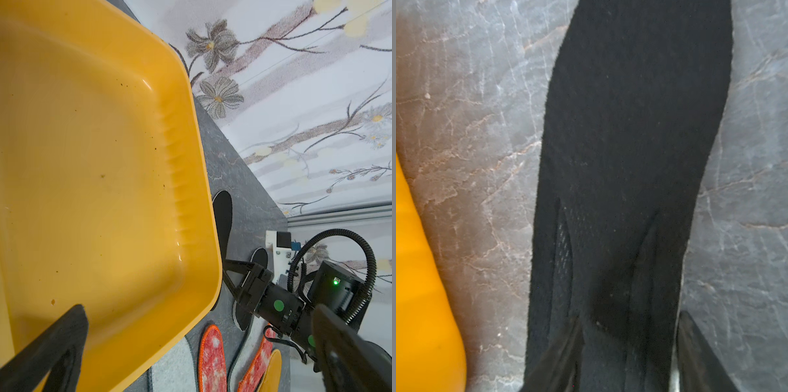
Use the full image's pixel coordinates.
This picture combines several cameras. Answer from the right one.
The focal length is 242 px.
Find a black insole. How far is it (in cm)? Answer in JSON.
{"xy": [633, 132], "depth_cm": 9.4}
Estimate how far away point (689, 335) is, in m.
0.08
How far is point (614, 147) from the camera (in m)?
0.10
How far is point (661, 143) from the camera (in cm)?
9.1
